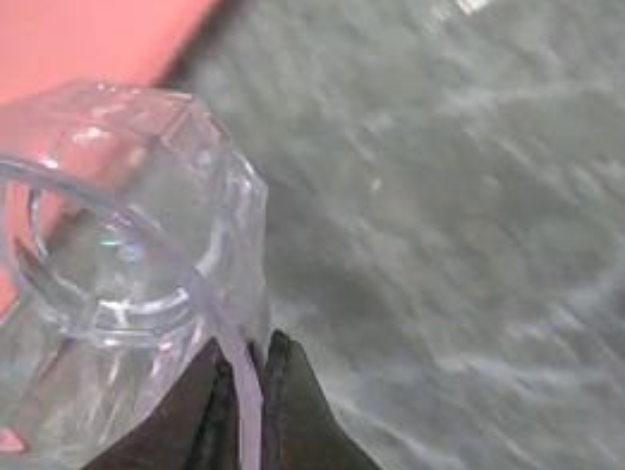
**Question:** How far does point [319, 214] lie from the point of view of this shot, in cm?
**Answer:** 28.7

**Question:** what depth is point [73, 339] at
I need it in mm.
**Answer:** 220

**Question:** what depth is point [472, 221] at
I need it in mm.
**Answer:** 280

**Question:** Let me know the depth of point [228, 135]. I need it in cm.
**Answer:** 28.6

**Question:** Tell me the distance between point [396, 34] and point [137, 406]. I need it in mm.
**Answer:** 131

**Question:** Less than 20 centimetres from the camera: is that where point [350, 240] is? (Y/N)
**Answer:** N.

